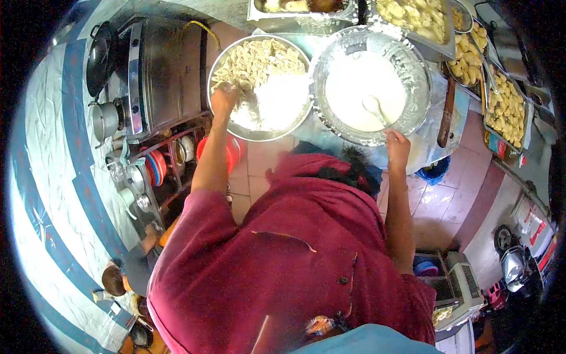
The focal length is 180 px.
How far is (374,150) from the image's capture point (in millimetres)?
621

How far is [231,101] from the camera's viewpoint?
47.8 centimetres

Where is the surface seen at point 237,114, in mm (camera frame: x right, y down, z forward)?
(-190, -274, 640)

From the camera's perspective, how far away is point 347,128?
0.53m

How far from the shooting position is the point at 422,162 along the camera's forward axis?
554 millimetres

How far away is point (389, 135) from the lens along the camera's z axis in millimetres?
425

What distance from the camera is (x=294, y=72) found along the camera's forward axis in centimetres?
50.6

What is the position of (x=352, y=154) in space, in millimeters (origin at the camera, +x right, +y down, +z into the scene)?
(238, -117, 627)

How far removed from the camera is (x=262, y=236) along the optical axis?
224mm

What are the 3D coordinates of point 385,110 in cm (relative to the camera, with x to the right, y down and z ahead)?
(44.1, -34.1, 67.5)

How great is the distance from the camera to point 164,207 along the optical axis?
1.09m

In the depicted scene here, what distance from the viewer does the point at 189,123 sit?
3.985 feet
